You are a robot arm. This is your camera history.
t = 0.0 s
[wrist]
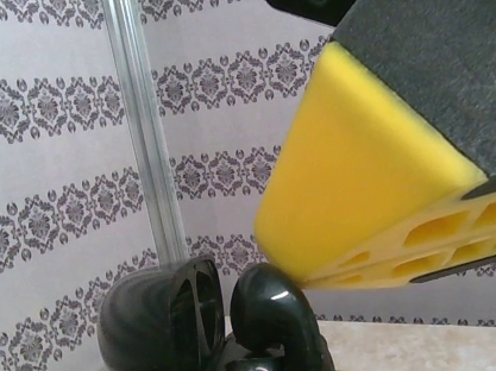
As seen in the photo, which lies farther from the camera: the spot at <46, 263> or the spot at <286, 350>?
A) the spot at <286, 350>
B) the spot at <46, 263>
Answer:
B
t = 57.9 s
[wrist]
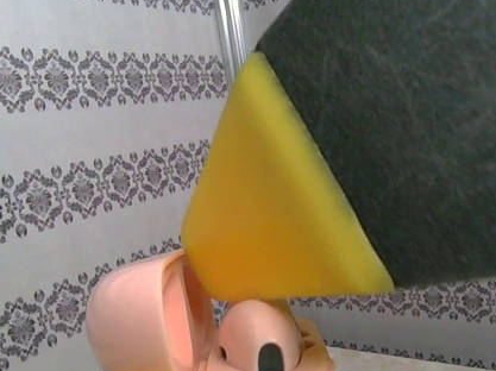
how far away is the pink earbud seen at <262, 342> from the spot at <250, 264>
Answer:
1.2 cm.
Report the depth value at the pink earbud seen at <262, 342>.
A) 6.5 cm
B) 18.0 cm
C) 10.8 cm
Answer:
A
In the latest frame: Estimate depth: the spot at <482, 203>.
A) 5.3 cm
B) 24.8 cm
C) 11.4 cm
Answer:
A
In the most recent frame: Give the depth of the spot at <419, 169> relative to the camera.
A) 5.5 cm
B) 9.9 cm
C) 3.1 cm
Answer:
A
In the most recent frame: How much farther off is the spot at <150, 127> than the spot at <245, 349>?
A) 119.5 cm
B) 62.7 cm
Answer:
B
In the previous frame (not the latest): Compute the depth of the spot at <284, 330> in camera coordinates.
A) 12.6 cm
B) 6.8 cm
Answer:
B
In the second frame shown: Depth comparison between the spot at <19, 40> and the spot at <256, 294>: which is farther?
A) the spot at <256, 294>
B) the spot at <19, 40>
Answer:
B
